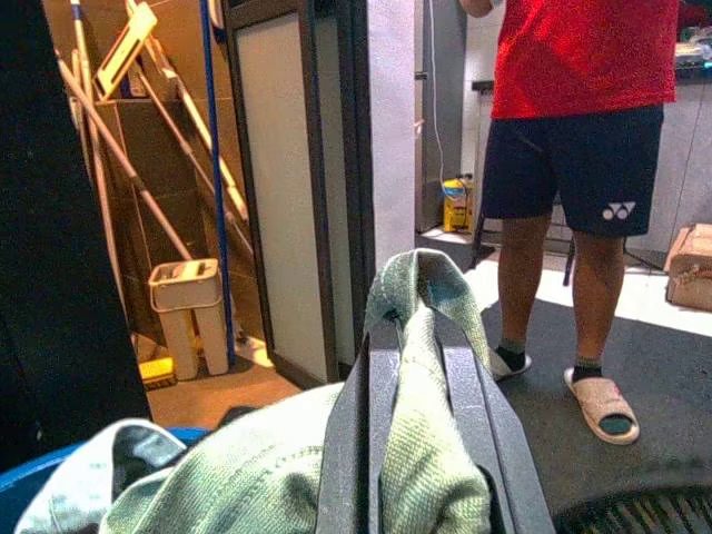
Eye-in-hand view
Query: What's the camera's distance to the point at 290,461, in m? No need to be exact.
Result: 0.07m
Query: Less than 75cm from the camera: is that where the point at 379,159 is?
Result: no
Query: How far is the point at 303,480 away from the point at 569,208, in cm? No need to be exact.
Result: 106cm
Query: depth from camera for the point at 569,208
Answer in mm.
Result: 997mm
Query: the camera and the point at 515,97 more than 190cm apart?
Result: no
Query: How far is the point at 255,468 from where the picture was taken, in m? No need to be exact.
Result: 0.08m
